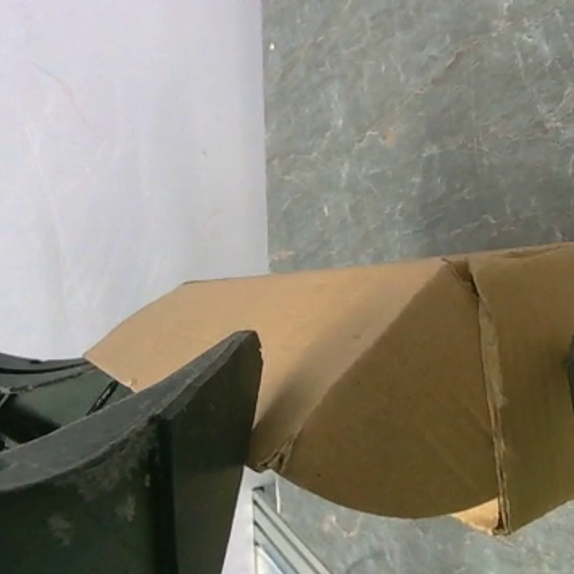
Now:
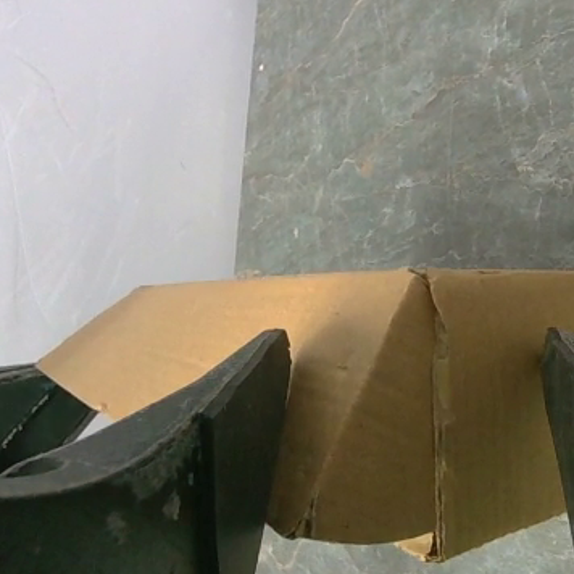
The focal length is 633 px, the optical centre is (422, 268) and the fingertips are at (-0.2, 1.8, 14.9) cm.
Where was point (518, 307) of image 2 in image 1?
[559, 284]
